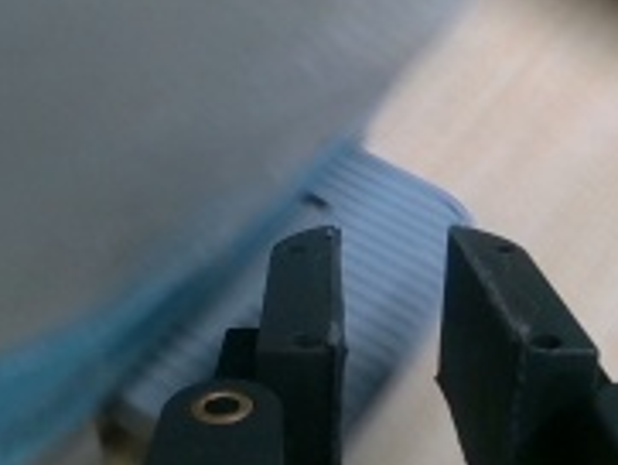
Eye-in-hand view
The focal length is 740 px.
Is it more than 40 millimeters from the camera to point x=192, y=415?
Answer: Yes
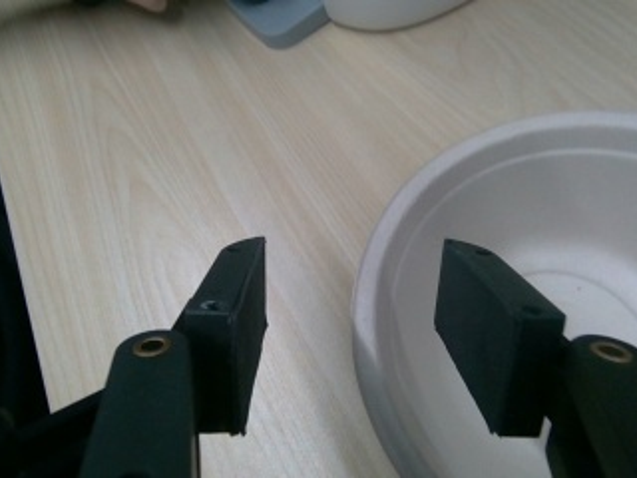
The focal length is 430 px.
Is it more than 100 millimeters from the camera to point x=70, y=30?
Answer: Yes
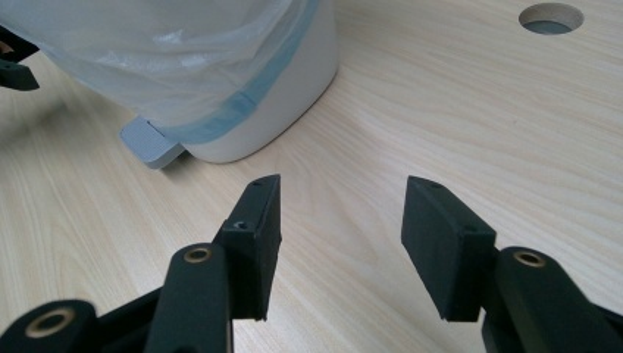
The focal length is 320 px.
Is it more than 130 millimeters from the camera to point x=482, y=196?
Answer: Yes
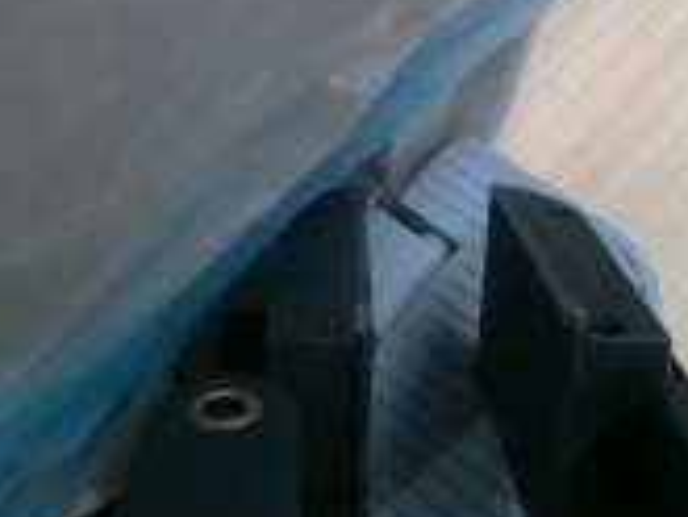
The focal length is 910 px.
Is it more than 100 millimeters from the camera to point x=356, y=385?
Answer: No
